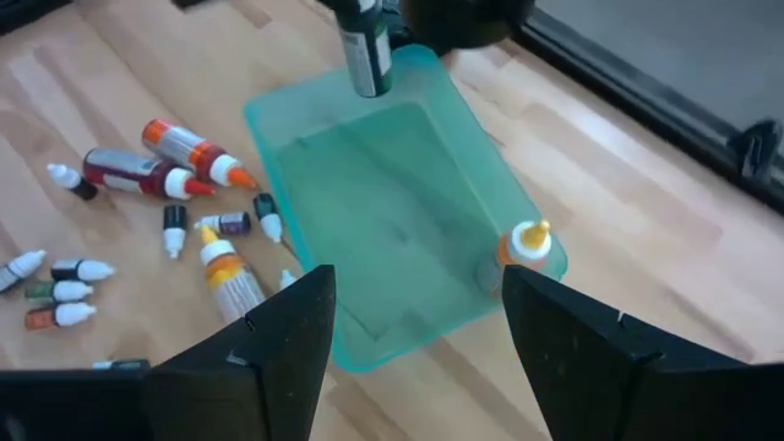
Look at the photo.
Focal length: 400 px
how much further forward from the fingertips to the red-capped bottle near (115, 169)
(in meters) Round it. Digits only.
0.26
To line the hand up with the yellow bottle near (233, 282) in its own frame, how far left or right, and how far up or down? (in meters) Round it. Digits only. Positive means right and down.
[-0.14, 0.10]
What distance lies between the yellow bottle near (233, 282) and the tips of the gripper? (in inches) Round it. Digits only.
10
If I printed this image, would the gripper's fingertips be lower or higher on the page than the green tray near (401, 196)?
lower
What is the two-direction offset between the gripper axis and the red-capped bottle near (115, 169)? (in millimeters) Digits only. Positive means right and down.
[-260, 29]
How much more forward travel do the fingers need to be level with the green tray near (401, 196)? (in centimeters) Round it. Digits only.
27
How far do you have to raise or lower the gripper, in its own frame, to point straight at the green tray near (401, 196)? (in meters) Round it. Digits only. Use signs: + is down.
0.06
